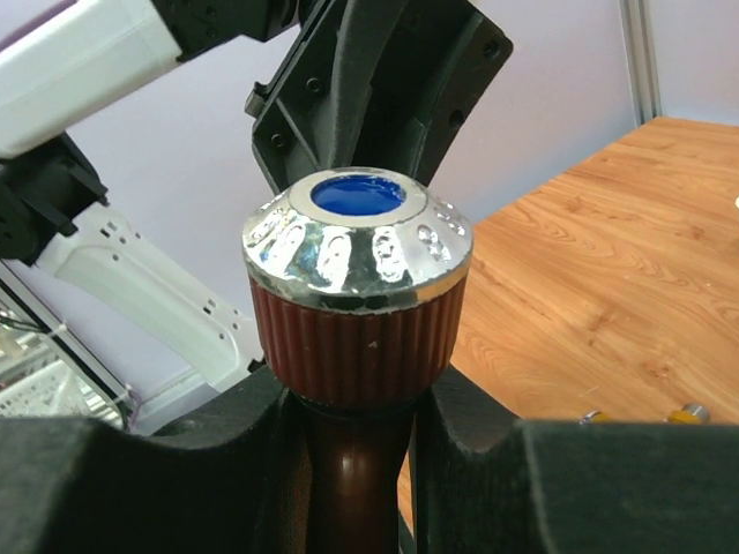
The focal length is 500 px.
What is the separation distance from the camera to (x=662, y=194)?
672 millimetres

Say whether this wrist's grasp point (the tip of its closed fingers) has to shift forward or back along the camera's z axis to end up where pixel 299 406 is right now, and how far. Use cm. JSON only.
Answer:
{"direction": "back", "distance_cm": 5.4}

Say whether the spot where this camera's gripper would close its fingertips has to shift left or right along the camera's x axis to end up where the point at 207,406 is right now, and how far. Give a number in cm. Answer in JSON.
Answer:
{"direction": "left", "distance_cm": 2.8}

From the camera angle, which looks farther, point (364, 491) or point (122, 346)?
point (122, 346)

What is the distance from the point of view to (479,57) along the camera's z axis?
0.674ft

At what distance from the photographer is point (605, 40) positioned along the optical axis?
2.647 ft

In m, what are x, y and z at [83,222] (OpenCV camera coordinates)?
(-0.227, -0.044, 0.401)

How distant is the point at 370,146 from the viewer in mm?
228

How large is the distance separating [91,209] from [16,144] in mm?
74

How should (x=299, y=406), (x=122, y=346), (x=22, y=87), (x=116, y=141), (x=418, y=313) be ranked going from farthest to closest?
1. (x=122, y=346)
2. (x=116, y=141)
3. (x=22, y=87)
4. (x=299, y=406)
5. (x=418, y=313)

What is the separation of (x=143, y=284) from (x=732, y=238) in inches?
24.42

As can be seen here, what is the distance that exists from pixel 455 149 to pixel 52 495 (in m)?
0.810

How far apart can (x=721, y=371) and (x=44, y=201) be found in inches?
22.69

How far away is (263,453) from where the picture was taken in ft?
0.231

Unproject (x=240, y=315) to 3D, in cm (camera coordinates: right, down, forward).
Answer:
(-12.0, 3.6, 47.0)

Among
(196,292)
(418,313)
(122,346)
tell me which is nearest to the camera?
(418,313)

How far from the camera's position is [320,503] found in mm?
102

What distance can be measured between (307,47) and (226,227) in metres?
0.567

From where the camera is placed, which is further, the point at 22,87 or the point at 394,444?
the point at 22,87

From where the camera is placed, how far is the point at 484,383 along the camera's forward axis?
53.6cm

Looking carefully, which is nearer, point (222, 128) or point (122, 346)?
point (222, 128)

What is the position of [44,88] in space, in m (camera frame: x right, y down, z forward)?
(-0.207, -0.121, 0.321)

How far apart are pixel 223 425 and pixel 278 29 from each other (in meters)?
0.257

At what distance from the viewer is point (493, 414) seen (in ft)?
0.269

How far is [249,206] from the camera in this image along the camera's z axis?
28.96 inches

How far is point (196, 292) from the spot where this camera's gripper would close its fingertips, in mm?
334

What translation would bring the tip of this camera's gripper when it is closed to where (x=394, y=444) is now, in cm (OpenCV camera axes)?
(0.5, 1.4, -5.2)
